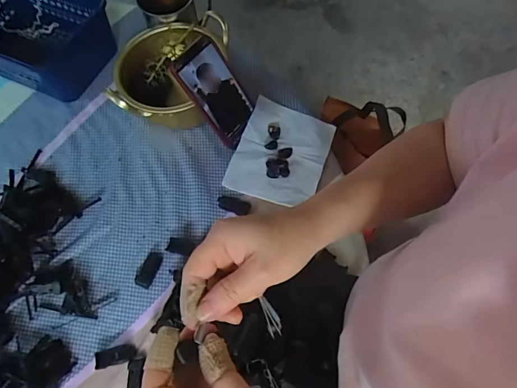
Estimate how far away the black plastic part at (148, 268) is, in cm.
51.9
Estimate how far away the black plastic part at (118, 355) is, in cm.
47.7
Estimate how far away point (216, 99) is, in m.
0.545
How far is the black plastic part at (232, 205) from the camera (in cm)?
55.2
